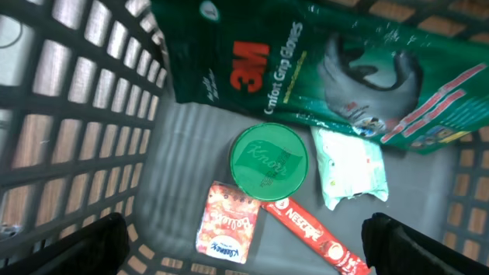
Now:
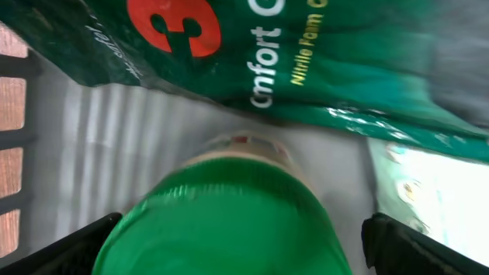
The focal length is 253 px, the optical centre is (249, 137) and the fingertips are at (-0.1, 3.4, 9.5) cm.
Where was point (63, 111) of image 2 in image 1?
[165, 115]
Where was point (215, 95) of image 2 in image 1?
[250, 107]
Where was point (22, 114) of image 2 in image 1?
[154, 114]
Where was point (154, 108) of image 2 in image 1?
[213, 116]
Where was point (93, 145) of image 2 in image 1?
[178, 134]
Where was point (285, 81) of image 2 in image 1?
[280, 102]
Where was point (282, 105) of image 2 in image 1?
[277, 112]
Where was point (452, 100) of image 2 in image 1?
[334, 108]
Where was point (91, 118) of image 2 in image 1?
[179, 120]
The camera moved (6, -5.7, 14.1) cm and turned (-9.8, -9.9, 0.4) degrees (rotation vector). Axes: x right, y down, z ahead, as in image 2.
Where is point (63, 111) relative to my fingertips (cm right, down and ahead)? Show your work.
Match in image 1: (165, 115)
Lens distortion: small
Without the rotation = (165, 115) rotated by (9.8, 9.9, -0.4) degrees = (209, 72)
Disparity in x = 209 - 63 = 146 px
Pixels from centre = 209 - 249 = -40 px
Depth = (focal length × move right - pixels from centre × move ahead) / disparity = (253 × 6 - (-40) × 14.1) / 146 = (1518 - (-564)) / 146 = 2082 / 146 = 14.3 cm
Right of the camera ≈ -10.7 cm
Down from the camera ≈ -1.5 cm
Offset = (right, down, depth) - fingertips = (-10.7, -1.5, 14.3) - (-0.1, 3.4, 9.5) = (-10.6, -4.9, 4.8) cm
Would closing now pinch that exact spot? no
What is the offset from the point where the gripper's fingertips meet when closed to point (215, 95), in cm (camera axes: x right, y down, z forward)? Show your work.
Match in image 1: (250, 107)
Lens distortion: small
Without the rotation = (250, 107) rotated by (9.8, 9.9, -0.4) degrees = (295, 61)
Disparity in x = 295 - 215 = 80 px
Pixels from centre = 295 - 249 = 46 px
Depth = (focal length × move right - pixels from centre × move ahead) / disparity = (253 × 6 - 46 × 14.1) / 80 = (1518 - 648.6) / 80 = 869.4 / 80 = 10.9 cm
Right of the camera = (x - centre x) × depth / focal length = (215 - 249) × 10.9 / 253 = -1.5 cm
Down from the camera = (y - centre y) × depth / focal length = (95 - 137) × 10.9 / 253 = -1.8 cm
Offset = (right, down, depth) - fingertips = (-1.5, -1.8, 10.9) - (-0.1, 3.4, 9.5) = (-1.4, -5.2, 1.4) cm
Would closing now pinch that exact spot? no
